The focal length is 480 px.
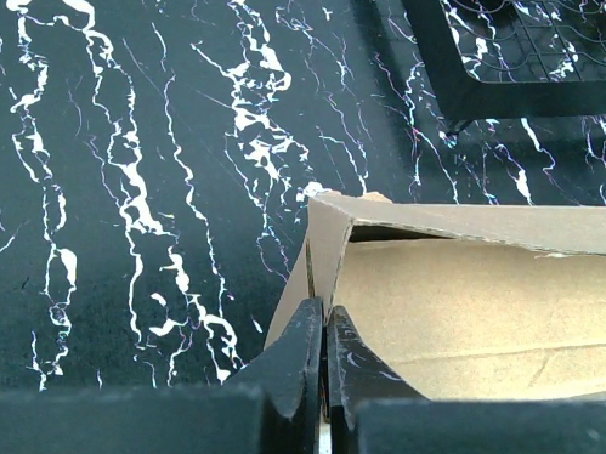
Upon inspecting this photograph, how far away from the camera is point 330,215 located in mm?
138

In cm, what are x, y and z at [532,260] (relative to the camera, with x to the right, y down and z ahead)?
(8.5, 1.2, 17.0)

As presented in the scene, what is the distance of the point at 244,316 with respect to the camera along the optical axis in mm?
329

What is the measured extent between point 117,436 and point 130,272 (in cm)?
31.6

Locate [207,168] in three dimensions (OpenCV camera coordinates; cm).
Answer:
(-7.3, -4.5, 37.4)

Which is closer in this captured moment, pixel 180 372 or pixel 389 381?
pixel 389 381

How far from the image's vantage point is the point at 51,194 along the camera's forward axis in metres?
0.346

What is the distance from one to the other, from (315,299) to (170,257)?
0.226 m

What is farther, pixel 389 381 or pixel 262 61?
pixel 262 61

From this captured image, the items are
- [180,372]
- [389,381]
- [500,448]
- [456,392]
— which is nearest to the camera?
[500,448]

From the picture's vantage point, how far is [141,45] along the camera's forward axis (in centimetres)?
41.4

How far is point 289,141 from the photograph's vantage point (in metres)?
0.396

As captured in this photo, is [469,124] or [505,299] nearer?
[505,299]

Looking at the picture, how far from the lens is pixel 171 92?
398mm

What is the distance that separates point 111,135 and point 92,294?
126 millimetres

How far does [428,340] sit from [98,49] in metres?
0.376

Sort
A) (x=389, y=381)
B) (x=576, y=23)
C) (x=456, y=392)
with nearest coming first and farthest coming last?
(x=389, y=381)
(x=456, y=392)
(x=576, y=23)

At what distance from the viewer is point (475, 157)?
41.8cm

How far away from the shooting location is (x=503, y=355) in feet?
0.501

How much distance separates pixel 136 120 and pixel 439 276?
0.300 metres

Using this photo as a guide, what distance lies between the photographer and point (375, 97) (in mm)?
429

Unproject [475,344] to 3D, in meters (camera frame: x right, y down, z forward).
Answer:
(0.058, 0.039, 0.152)

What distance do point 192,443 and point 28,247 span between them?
0.344 metres
